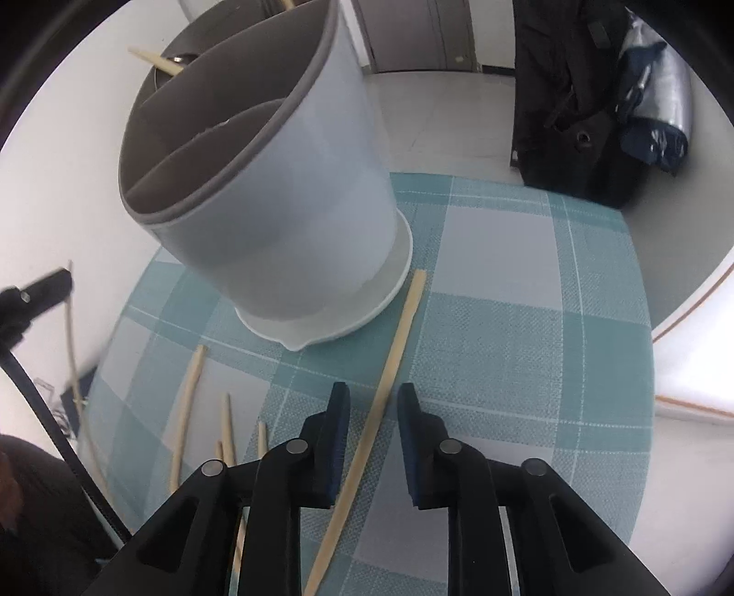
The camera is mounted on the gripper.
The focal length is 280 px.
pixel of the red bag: No red bag in this image.
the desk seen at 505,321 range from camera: 13.2 cm.
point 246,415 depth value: 13.2 cm.
